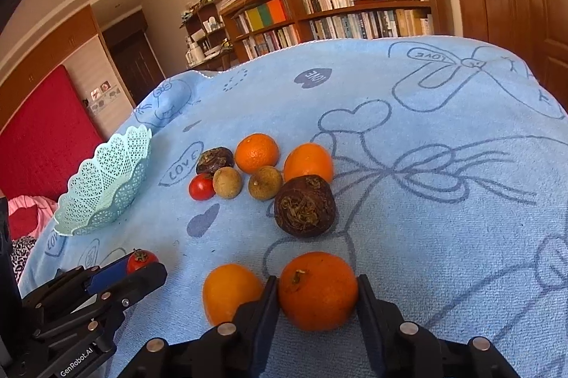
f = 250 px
> Please work out how wide the dark wrinkled fruit near x=305, y=205 is. (in millimetres) Roughly is fine. Number only.
38
> Which is closer to the camera if you compare the light blue towel near x=483, y=217 and the pale green lattice basket near x=107, y=182?
light blue towel
> How wide is the orange near x=316, y=284, so I know how far to open the claw, in millimetres? Roughly is fine. Number only.
36
> Estimate, in the real 3D scene, the distance from the dark wrinkled fruit near x=305, y=205 to the orange near x=316, y=284. (in millimetres) Roughly is fine. Number only.
56
